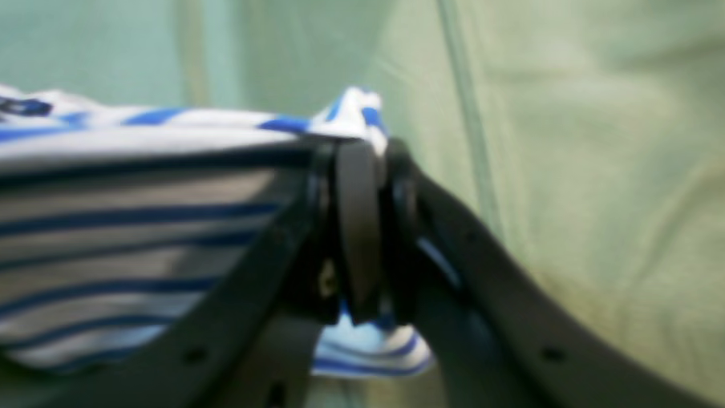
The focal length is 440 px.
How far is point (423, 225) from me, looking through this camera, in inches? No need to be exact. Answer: 4 inches, roughly.
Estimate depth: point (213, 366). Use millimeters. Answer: Its depth is about 56 millimeters.
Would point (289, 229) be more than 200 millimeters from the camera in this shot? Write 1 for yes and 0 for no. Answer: 0
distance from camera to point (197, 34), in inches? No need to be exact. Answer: 10 inches.
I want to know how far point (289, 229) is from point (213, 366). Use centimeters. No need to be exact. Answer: Roughly 4 centimeters in a straight line.
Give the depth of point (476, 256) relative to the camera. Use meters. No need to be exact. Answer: Roughly 0.08 meters from the viewpoint.
